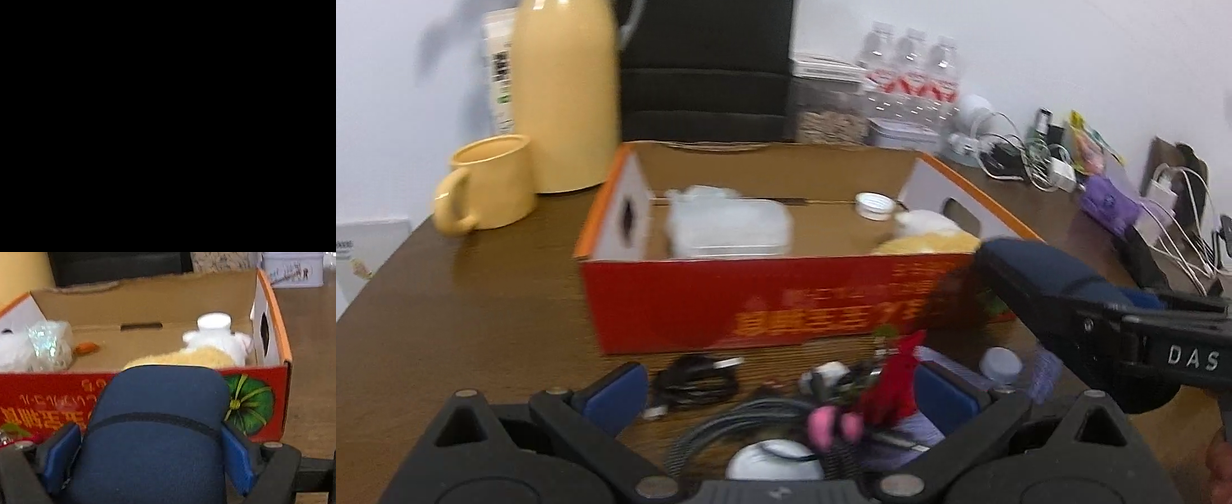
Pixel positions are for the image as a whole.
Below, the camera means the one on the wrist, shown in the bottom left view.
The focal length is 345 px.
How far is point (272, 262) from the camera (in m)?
0.523
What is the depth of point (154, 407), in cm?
12.4
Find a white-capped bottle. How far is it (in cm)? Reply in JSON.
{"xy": [215, 333], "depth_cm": 31.0}
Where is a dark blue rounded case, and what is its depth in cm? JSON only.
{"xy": [153, 439], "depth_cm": 11.0}
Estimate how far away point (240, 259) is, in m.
0.542
